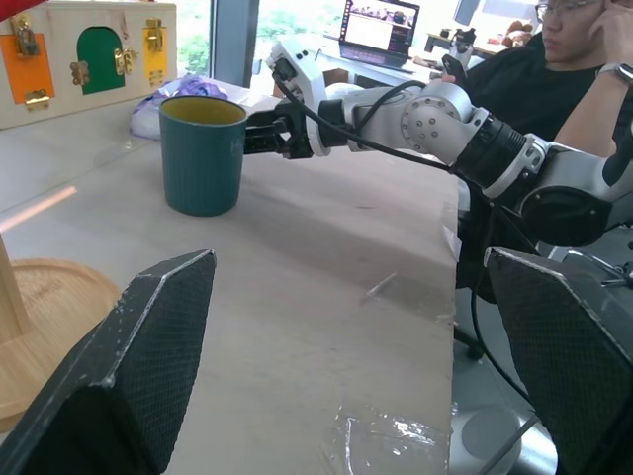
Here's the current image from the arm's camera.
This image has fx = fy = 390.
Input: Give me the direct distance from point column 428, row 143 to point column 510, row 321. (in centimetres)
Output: ~27.2 centimetres
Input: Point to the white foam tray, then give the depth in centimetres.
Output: The camera can't see the white foam tray from here.
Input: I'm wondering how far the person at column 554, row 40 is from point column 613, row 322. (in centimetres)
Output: ~103.0 centimetres
